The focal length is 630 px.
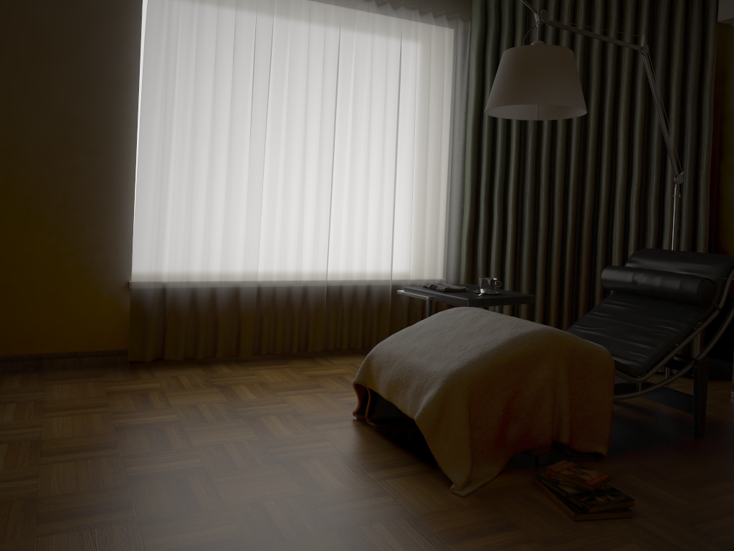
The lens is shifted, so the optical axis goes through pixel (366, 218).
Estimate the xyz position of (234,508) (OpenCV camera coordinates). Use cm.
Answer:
(-41, 89, 195)

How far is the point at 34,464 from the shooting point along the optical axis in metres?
2.20

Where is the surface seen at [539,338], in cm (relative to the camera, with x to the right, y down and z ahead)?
(65, 46, 239)

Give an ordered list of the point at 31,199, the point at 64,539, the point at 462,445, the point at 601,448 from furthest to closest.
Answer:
the point at 31,199, the point at 601,448, the point at 462,445, the point at 64,539

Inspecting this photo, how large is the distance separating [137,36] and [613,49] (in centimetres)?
291

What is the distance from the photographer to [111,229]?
351cm

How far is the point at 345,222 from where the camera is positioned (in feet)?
13.3

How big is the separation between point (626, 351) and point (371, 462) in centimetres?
128

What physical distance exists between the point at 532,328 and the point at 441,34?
99.8 inches

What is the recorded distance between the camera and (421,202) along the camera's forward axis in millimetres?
4284

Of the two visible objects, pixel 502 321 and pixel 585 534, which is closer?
pixel 585 534

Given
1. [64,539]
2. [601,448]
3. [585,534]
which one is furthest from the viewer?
[601,448]

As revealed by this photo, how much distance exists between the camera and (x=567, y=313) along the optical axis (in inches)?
163

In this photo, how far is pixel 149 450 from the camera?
2366 millimetres

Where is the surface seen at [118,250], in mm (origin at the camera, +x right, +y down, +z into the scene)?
(-1387, 176, 3535)

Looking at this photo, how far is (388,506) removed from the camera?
201 cm

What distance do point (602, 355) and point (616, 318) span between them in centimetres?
63

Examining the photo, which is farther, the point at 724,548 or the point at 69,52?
the point at 69,52

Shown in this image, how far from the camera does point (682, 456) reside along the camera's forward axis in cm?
255

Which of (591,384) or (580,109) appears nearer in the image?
(591,384)

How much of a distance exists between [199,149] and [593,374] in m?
2.40

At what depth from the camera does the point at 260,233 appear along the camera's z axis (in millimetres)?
3830

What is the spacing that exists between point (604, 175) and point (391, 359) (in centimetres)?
225
